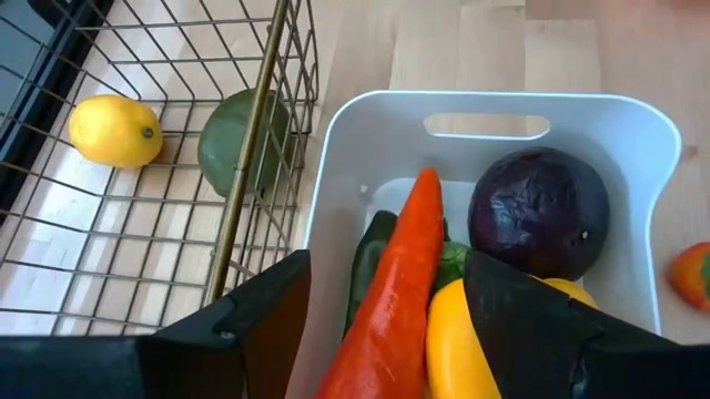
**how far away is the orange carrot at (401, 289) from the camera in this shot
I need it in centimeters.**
From the viewpoint of this photo, the orange carrot at (401, 289) is 15.0 centimeters away.

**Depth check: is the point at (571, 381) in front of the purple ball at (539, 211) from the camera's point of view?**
Yes.

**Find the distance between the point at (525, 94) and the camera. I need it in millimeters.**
The range from the camera to the point at (525, 94) is 150 millimeters.

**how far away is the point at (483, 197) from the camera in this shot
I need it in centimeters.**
The point at (483, 197) is at a depth of 16.6 centimeters.

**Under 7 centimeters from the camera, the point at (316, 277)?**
No.

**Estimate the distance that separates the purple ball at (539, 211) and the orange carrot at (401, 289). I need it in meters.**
The purple ball at (539, 211) and the orange carrot at (401, 289) are 0.067 meters apart.

